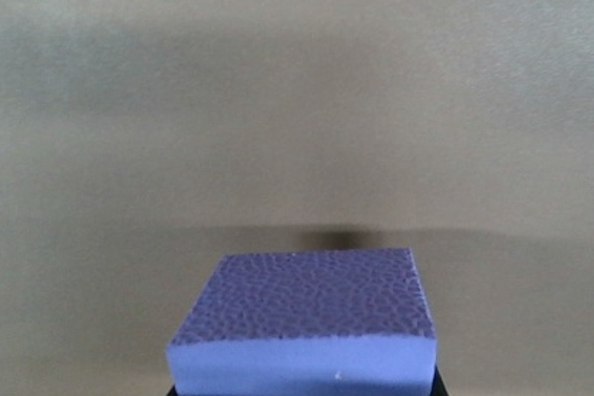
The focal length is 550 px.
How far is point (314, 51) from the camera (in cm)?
19.6
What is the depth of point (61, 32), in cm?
20.0
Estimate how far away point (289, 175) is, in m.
0.21
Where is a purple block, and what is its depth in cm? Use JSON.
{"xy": [328, 322], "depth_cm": 12.7}
